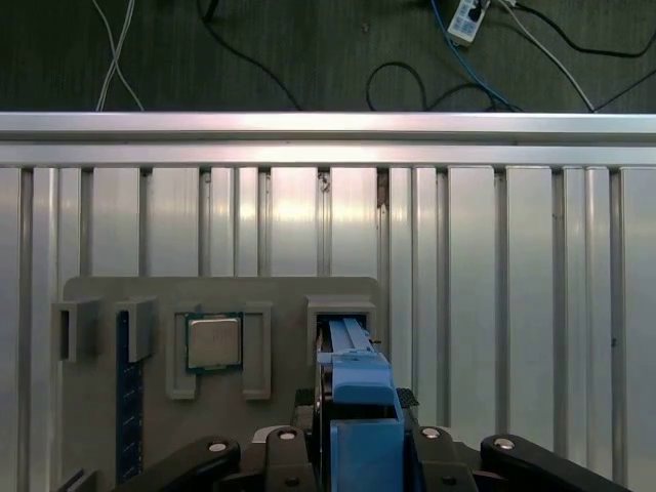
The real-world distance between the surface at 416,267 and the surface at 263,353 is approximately 115mm.
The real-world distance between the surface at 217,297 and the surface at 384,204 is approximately 128mm.
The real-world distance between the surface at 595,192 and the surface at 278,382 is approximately 250mm.
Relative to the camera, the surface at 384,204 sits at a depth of 281mm.
